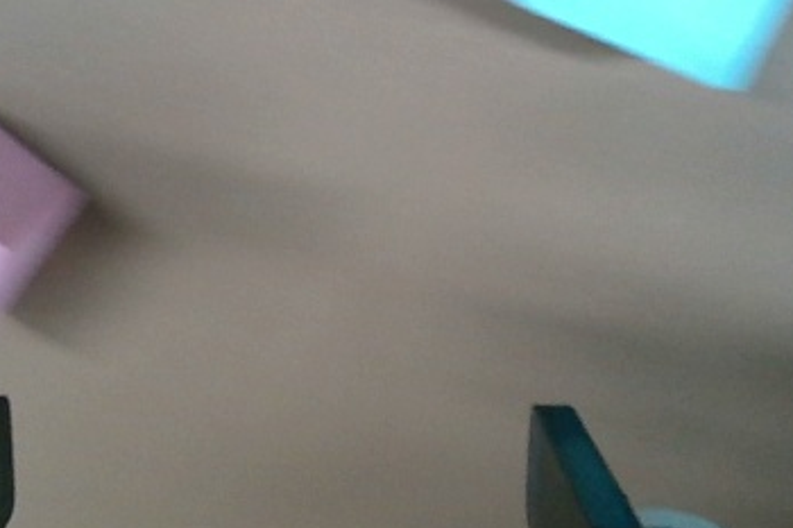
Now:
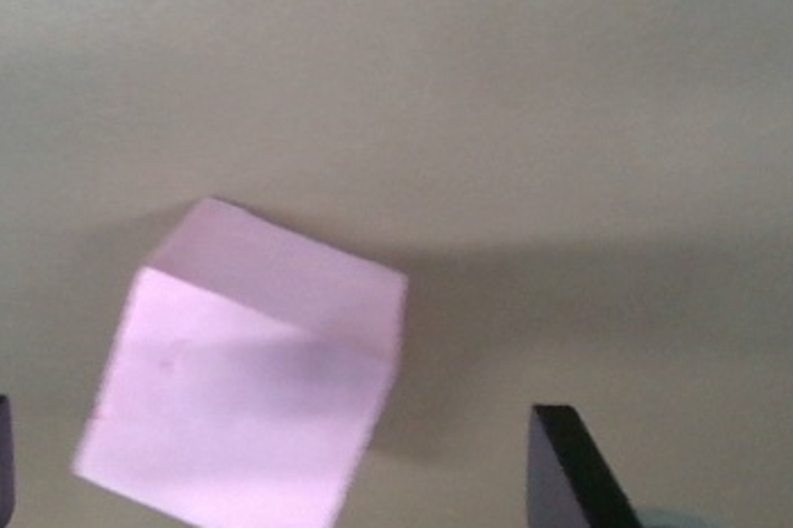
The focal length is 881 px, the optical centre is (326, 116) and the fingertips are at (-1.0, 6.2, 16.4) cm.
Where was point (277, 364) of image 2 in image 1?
out of view
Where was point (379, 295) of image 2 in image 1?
[42, 199]
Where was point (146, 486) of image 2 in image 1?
out of view
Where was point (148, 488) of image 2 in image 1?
out of view
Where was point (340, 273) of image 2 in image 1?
[19, 174]
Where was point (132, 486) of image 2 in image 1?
out of view
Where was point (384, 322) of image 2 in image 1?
[31, 219]
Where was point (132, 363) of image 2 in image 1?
out of view
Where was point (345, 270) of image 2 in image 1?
[25, 173]
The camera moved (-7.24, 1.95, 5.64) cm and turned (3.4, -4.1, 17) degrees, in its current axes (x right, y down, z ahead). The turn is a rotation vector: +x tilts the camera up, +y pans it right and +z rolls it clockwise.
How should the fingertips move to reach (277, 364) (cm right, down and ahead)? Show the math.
Same point in image 1: out of view, so can't triangulate
Depth ≈ 20.2 cm
Right of the camera = (x − centre x) × depth ÷ focal length = (277 − 326) × 20.2 ÷ 881 = -1.1 cm
Down from the camera = (y − centre y) × depth ÷ focal length = (364 − 116) × 20.2 ÷ 881 = 5.7 cm
Offset = (right, down, depth) − fingertips = (-1.1, 5.7, 20.2) − (-1.0, 6.2, 16.4) = (-0.1, -0.5, 3.8) cm
Would the fingertips close on that exact spot? no
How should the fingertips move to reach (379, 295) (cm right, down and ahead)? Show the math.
Same point in image 1: (42, 199)
Lens distortion: small
Corrected for the turn = (42, 199) rotated by (-3.4, 4.1, -17) degrees = (151, 319)
Disparity in x = 151 − 379 = -228 px
Pixels from centre = 151 − 326 = -175 px
Depth = (focal length × move right − pixels from centre × move ahead) ÷ disparity = (881 × (-7.24) − (-175) × 5.64) ÷ (-228) = (-6378.44 − (-987)) ÷ (-228) = -5391.44 ÷ (-228) = 23.6 cm
Right of the camera = (x − centre x) × depth ÷ focal length = (379 − 326) × 23.6 ÷ 881 = 1.4 cm
Down from the camera = (y − centre y) × depth ÷ focal length = (295 − 116) × 23.6 ÷ 881 = 4.8 cm
Offset = (right, down, depth) − fingertips = (1.4, 4.8, 23.6) − (-1.0, 6.2, 16.4) = (2.4, -1.4, 7.2) cm
Would the fingertips close on that exact spot? no
